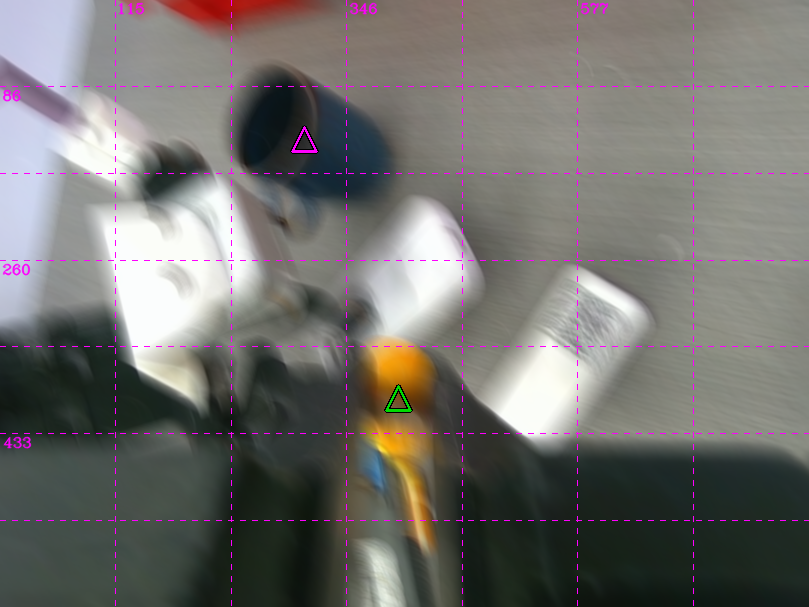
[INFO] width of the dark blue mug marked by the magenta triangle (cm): 7
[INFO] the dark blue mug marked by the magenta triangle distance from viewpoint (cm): 26
